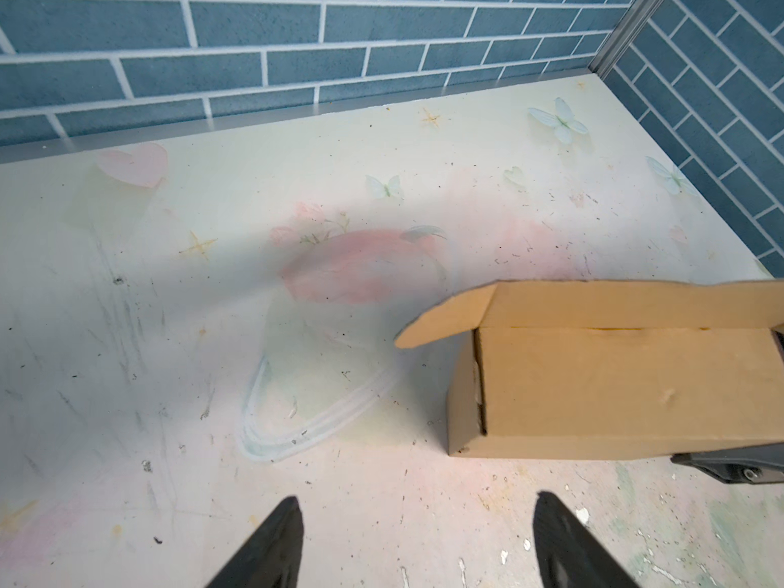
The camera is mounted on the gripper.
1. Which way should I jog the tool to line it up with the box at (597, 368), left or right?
Right
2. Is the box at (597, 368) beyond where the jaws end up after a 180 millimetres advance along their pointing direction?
No
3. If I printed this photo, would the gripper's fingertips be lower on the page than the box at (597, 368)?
Yes
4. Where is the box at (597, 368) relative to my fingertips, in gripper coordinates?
Right: 107 millimetres / down: 29 millimetres / forward: 100 millimetres
